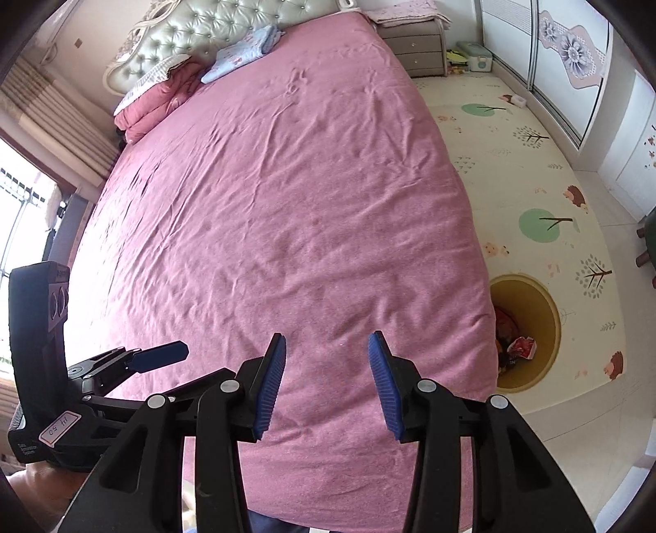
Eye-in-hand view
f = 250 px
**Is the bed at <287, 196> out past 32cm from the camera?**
Yes.

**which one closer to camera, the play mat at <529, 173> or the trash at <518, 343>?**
The trash.

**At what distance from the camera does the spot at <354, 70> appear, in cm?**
Roughly 55.9cm.

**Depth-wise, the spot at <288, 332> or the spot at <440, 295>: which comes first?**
The spot at <440, 295>.

